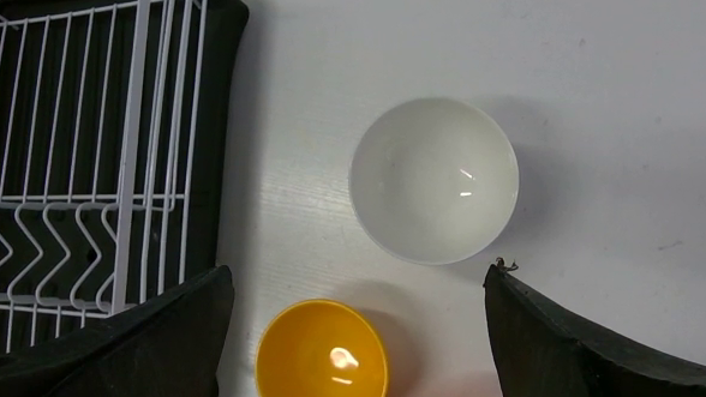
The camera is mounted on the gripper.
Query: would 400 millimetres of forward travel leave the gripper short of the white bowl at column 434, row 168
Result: No
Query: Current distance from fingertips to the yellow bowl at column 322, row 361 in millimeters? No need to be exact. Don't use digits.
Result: Two hundred eighty millimetres
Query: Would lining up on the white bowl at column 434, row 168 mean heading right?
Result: Yes
